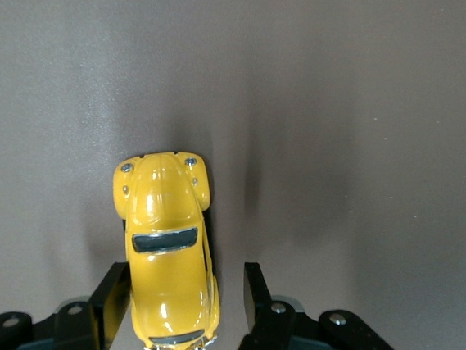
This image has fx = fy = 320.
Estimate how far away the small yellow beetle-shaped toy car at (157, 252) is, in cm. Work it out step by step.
Physical span: about 3.9 cm
Edge pixels: (126, 255), (209, 248)
Span in pixels = sqrt((209 - 126)^2 + (255 - 248)^2) = 83 px
Distance from the camera = focal length * physical span / span in pixels = 320 * 3.9 / 83 = 15.0 cm
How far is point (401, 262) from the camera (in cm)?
19.5
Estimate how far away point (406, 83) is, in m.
0.18
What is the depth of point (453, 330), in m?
0.20
